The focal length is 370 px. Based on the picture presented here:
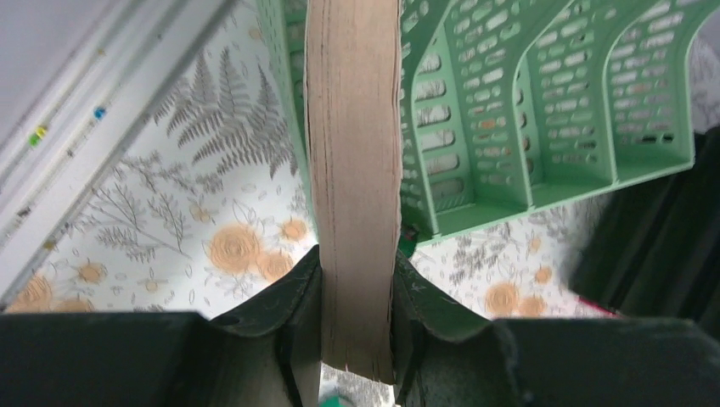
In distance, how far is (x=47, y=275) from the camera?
0.30 meters

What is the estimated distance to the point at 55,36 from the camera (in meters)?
0.29

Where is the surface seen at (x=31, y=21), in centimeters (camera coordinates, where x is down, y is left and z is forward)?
(-14.2, 25.1, 27.6)

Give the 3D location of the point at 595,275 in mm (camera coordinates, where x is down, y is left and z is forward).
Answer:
(70, -239, 370)

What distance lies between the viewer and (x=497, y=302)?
0.39 meters

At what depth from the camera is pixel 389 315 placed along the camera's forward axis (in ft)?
0.36

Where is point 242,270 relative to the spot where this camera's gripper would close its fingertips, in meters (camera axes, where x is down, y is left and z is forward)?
(0.039, 0.107, 0.184)

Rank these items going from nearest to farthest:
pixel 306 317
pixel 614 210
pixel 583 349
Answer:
1. pixel 583 349
2. pixel 306 317
3. pixel 614 210

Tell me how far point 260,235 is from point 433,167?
173mm

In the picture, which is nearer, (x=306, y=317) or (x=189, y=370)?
(x=189, y=370)

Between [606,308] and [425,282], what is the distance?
342 mm

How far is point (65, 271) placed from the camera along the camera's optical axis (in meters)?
0.30

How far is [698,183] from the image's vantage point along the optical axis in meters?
0.32

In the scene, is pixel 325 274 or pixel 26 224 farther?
pixel 26 224

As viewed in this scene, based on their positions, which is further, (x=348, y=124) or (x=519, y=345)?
(x=348, y=124)

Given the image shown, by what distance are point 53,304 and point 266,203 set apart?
196 mm

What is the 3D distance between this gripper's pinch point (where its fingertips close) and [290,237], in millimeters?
199

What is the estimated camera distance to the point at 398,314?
0.300 ft

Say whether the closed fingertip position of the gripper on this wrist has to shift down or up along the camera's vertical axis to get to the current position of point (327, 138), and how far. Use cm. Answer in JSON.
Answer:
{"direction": "up", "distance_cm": 3.8}

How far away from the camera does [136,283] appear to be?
316 millimetres

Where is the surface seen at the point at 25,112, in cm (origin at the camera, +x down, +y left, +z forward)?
(-8.3, 29.2, 31.4)

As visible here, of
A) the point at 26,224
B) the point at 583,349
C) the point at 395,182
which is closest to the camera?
the point at 583,349

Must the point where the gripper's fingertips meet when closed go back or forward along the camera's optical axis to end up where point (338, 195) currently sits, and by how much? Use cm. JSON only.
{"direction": "back", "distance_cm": 4.5}

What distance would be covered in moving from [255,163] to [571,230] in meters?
0.34

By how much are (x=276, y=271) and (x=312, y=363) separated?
0.26 m

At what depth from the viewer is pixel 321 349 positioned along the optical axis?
0.11 meters

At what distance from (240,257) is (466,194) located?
22.1 cm
